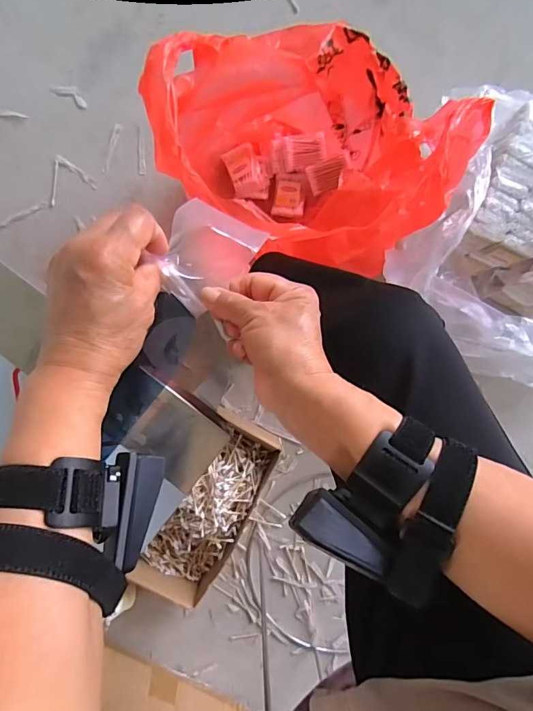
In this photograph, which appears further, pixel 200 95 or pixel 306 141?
pixel 306 141

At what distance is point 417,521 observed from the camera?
0.768ft

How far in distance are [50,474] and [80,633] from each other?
0.076 metres

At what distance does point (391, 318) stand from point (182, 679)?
827 millimetres

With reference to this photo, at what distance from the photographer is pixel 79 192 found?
76.0 cm

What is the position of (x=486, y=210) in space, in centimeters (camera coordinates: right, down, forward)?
(32.2, -21.1, 62.9)

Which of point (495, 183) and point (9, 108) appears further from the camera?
point (9, 108)

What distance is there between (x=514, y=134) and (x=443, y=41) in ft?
0.956

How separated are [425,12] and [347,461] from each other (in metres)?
0.885

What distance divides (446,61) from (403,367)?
2.454ft

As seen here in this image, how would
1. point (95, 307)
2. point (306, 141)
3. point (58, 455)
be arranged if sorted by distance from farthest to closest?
point (306, 141)
point (95, 307)
point (58, 455)

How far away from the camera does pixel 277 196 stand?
0.756 m

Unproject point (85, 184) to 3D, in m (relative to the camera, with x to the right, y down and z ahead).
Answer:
(-0.321, -0.303, 0.758)

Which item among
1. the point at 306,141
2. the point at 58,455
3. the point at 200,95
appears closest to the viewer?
the point at 58,455

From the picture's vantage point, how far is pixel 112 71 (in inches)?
29.32

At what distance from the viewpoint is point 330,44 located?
532 mm

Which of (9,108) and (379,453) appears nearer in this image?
(379,453)

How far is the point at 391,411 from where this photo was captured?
0.871 ft

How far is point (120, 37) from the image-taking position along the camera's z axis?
735 mm

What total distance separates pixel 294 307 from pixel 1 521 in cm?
20.4

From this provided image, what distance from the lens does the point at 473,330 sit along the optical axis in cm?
57.4

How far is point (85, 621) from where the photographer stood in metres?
0.207

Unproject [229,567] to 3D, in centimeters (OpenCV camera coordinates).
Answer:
(-7.0, 39.8, 80.2)
